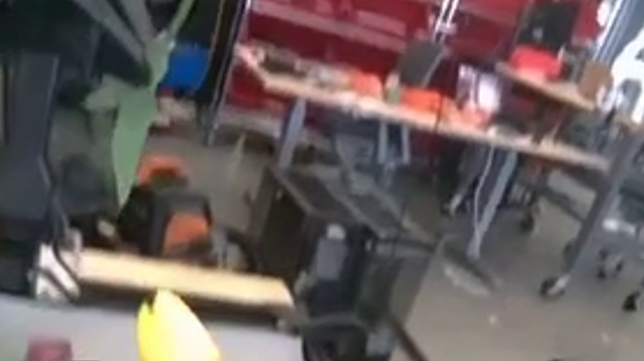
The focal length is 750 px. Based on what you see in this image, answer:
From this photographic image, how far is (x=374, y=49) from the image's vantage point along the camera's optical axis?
4420 mm

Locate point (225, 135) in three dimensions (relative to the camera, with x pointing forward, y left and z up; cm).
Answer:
(406.3, 53.0, 23.8)

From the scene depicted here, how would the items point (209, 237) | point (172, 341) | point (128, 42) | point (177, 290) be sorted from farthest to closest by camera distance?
point (209, 237), point (177, 290), point (128, 42), point (172, 341)

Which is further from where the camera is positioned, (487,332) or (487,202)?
(487,202)

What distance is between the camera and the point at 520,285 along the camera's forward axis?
12.902 feet

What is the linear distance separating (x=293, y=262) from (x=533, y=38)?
9.089ft

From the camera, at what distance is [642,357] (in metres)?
3.524

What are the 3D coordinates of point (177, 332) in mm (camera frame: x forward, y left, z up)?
(301, 60, -62)

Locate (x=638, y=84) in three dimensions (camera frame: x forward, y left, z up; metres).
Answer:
(3.627, -1.431, 0.427)

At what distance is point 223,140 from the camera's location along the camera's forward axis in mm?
4063

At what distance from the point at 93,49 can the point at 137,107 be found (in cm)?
3.8

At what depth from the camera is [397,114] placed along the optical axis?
3.334 m

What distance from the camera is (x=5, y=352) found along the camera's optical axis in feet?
2.368

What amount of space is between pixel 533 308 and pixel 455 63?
4.232ft

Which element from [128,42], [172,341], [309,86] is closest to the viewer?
[172,341]

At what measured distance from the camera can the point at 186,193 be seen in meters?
2.096

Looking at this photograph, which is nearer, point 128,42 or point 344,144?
point 128,42

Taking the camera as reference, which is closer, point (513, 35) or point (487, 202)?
point (487, 202)

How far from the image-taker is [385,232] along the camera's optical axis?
2543 millimetres

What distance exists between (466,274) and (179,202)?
2.156 m

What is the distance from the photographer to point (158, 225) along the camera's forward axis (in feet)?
6.618

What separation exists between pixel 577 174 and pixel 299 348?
338.0 cm

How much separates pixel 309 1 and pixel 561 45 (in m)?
1.514
